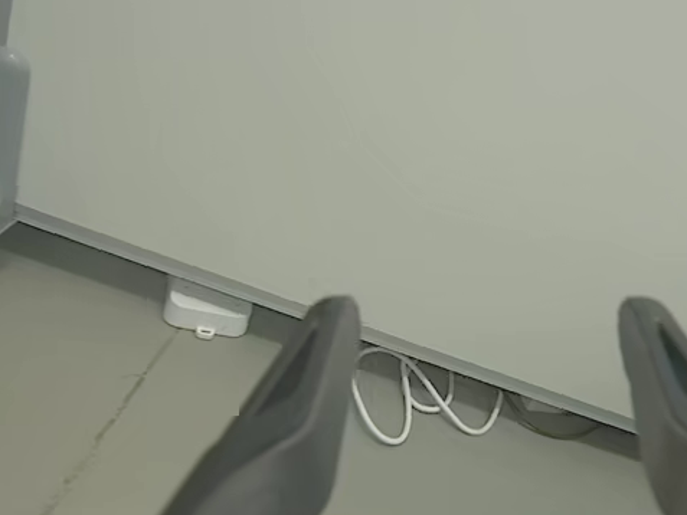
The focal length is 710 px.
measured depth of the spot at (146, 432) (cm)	72.9
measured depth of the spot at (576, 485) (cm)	82.5
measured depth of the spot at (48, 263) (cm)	88.2
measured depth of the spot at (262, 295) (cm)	82.7
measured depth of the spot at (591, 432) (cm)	90.9
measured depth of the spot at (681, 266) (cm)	71.1
